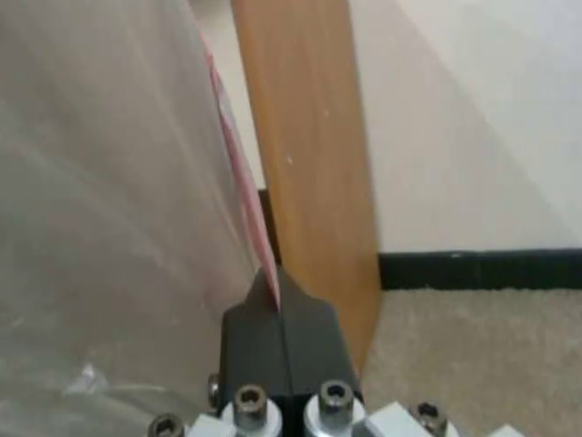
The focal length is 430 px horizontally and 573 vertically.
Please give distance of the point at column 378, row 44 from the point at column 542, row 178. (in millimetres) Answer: ~270 millimetres.
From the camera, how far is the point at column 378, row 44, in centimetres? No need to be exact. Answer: ~67 centimetres.
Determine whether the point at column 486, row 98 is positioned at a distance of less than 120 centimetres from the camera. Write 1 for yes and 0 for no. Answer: 1
